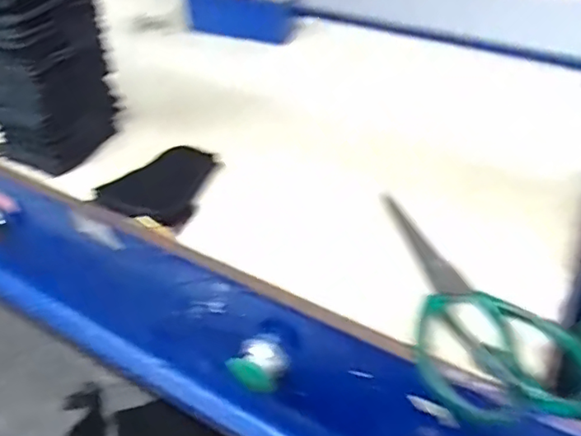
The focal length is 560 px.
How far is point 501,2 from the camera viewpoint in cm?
179.6

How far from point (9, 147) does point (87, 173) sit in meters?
0.08

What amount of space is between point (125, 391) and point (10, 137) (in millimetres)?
355

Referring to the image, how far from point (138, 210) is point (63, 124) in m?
0.11

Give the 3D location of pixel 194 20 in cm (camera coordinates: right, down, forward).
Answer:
(-12.9, -25.9, 73.2)

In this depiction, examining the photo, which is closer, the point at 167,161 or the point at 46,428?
the point at 167,161

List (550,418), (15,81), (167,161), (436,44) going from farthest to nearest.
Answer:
(436,44), (167,161), (15,81), (550,418)

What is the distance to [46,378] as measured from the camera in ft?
2.19

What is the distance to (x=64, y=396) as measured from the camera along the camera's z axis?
65.3cm

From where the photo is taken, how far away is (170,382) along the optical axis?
0.55 metres

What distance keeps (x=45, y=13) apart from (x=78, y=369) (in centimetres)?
45.0

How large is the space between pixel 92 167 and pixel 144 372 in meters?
0.22

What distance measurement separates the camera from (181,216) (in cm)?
46.5

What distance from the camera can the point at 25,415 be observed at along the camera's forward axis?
0.63 metres

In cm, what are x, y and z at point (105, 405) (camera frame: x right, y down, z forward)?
(-22.7, 23.2, 65.2)

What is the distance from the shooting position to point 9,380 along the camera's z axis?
668 mm

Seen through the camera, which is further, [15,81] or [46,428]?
[46,428]

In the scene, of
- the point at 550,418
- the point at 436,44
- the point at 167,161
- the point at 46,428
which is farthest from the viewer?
the point at 436,44

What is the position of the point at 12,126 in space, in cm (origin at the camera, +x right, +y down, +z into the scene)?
(-24.6, -8.2, 46.5)

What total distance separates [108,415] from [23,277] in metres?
0.20

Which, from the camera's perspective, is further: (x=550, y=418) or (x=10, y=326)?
(x=10, y=326)

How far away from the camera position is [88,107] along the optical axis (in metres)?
0.49

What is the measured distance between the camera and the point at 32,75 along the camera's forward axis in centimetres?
42.5
